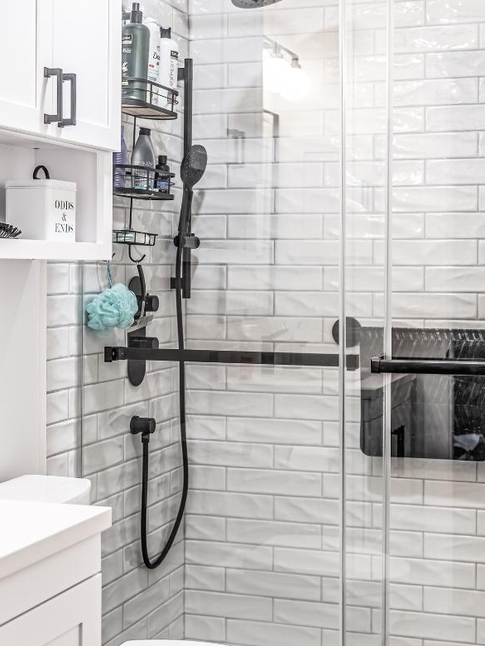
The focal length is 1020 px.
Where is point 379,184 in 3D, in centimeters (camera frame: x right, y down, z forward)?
(31, -31, 234)

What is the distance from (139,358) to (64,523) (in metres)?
1.00

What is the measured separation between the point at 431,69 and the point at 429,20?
0.11 m

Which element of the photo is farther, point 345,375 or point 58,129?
point 345,375

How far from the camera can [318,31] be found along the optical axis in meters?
2.34

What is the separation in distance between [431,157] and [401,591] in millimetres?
1026

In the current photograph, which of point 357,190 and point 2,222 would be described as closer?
point 2,222

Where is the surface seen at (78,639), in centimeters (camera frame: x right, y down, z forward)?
(-24, 47, 148)

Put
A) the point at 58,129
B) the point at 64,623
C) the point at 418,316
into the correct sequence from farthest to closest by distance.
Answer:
1. the point at 418,316
2. the point at 58,129
3. the point at 64,623

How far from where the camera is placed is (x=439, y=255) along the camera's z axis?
7.70ft

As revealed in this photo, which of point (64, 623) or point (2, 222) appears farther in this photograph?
point (2, 222)

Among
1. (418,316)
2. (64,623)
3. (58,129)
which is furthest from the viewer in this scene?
(418,316)

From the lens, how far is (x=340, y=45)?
2331 millimetres

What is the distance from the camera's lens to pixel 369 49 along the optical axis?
233 cm

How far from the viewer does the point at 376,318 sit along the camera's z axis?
2346mm

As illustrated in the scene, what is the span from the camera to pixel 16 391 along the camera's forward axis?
6.95 feet

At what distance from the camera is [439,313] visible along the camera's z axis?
2331 millimetres

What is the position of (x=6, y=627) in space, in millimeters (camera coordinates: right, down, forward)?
(-308, 397, 1298)

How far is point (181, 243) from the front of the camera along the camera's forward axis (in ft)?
7.94

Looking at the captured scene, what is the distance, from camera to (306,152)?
2.35m

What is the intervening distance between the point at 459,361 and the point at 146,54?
39.1 inches

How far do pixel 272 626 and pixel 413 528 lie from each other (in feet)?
1.35

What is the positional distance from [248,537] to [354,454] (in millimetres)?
333
